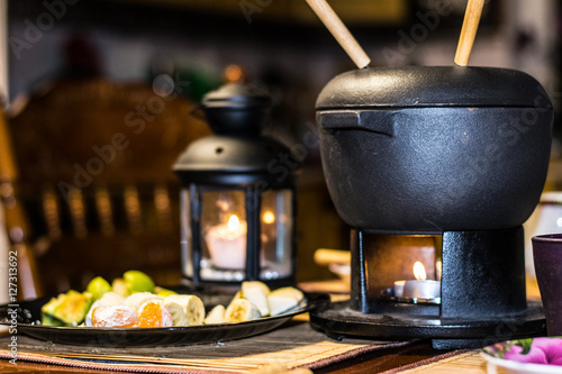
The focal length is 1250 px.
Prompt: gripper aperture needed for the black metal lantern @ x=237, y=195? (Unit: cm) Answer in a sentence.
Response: The estimated width of the black metal lantern @ x=237, y=195 is 11.4 cm.

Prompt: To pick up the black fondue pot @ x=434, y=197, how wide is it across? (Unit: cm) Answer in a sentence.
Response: The black fondue pot @ x=434, y=197 has a width of 17.0 cm.

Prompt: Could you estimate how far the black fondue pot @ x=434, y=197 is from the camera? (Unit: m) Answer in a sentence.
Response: Measured from the camera, the black fondue pot @ x=434, y=197 is 1.031 m away.

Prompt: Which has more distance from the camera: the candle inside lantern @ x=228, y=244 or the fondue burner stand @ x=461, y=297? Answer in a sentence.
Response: Between the fondue burner stand @ x=461, y=297 and the candle inside lantern @ x=228, y=244, the object deeper in the scene is the candle inside lantern.

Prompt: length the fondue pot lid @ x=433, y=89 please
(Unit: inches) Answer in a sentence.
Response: The maximum extent of the fondue pot lid @ x=433, y=89 is roughly 7.1 in.

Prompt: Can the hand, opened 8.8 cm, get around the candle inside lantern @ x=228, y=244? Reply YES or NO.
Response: YES

